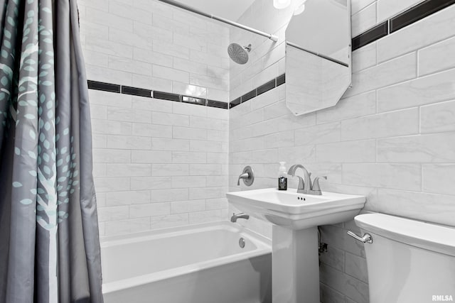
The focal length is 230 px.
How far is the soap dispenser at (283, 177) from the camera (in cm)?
154.7
